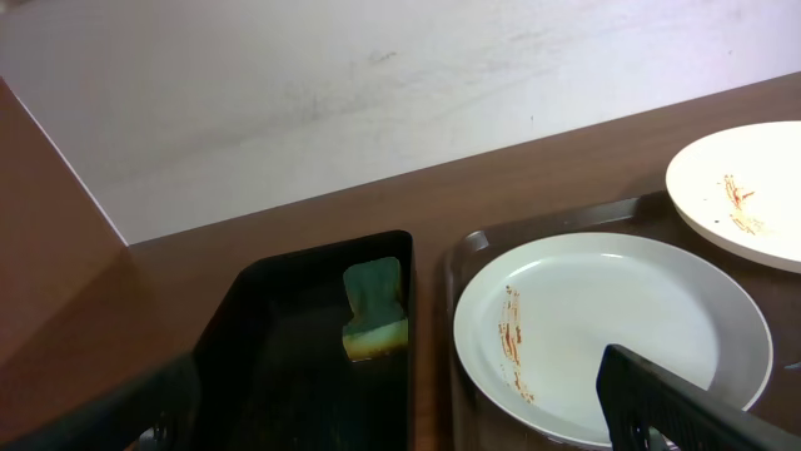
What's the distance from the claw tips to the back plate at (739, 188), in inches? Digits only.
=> 15.6
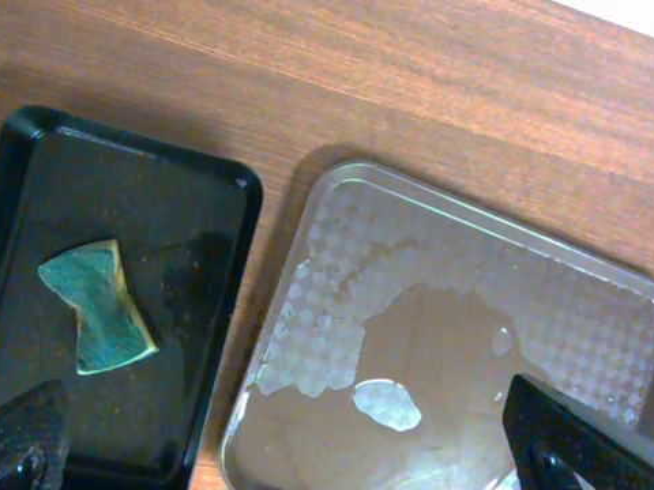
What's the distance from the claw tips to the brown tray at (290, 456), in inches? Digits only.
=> 12.6
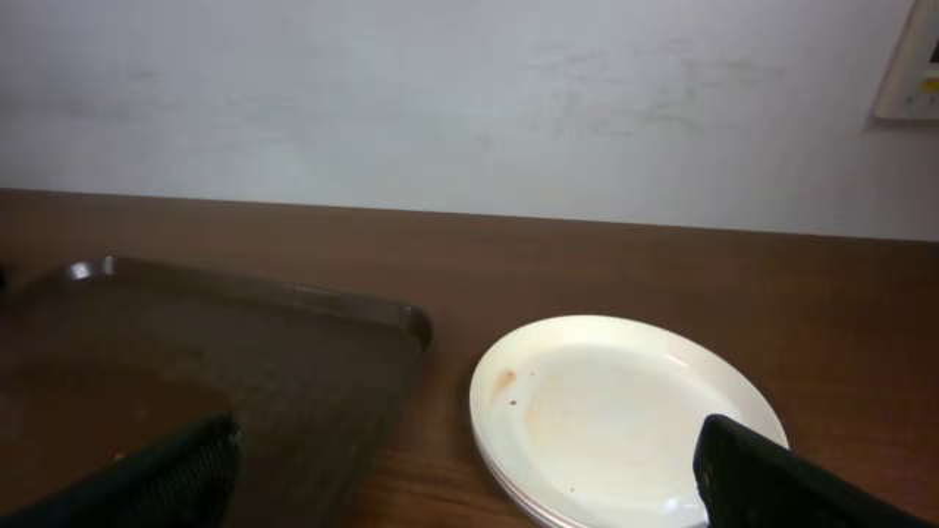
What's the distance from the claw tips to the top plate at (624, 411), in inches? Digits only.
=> 10.0
